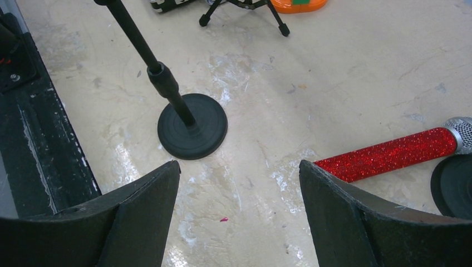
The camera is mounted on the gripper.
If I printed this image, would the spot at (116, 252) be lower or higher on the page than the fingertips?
Lower.
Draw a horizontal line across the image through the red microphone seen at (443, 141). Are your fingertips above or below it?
Below.
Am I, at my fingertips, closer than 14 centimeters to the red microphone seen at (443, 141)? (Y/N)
N.
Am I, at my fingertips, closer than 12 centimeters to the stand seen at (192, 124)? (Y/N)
N.
